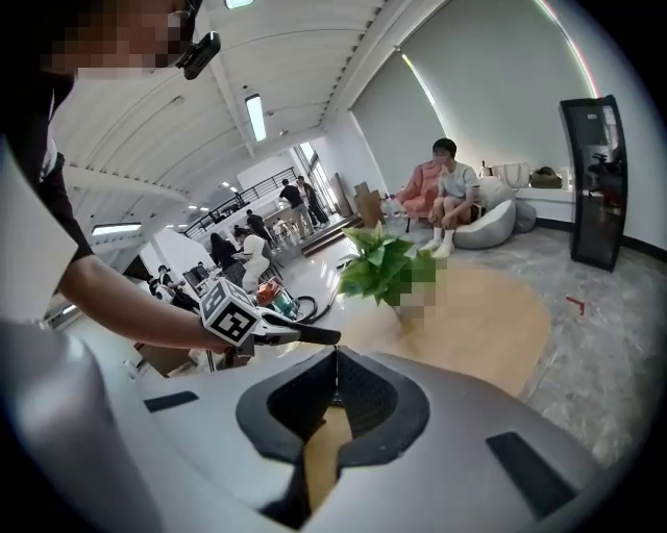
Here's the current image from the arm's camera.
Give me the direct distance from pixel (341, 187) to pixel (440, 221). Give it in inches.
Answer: roughly 130.1 in
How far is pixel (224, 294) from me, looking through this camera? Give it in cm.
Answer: Close to 20.7 cm.
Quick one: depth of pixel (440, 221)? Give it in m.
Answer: Close to 1.336 m.
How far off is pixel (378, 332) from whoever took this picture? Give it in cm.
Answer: Depth: 44.8 cm.
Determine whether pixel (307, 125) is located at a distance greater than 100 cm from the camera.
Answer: yes
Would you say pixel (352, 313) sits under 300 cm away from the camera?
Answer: yes
